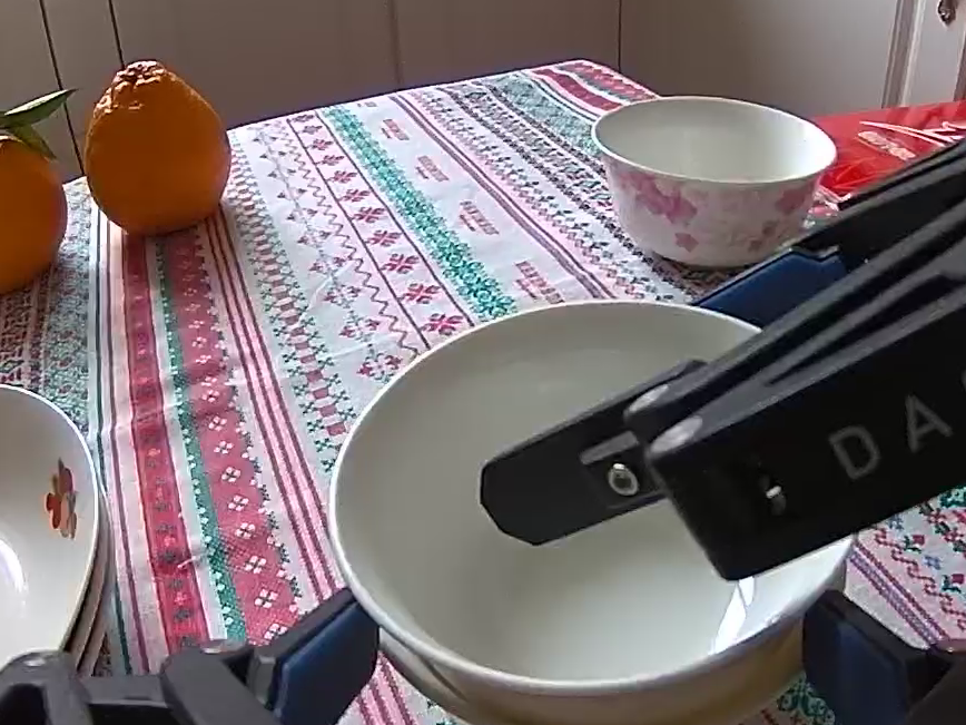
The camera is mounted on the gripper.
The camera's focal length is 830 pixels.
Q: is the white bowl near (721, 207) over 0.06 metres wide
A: Yes
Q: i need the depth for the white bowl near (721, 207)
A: 33.0 centimetres
